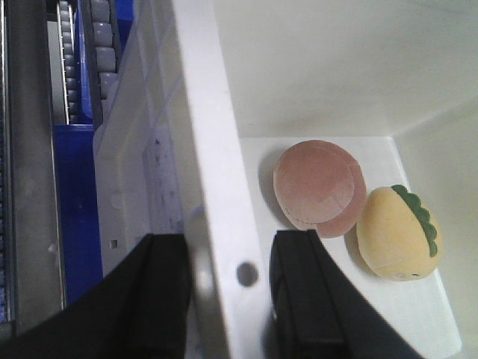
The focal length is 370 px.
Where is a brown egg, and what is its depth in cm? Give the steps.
Position in the image: (319, 185)
Edge pixels: (274, 169), (363, 204)
Span in pixels = √((363 − 274)² + (204 − 169)²) = 96 px
Physical span ≈ 8.3 cm
Depth = focal length × physical span ÷ span in pixels = 370 × 8.3 ÷ 96 = 32.0 cm
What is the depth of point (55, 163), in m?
0.34
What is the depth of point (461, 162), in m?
0.40
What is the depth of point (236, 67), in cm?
25.4
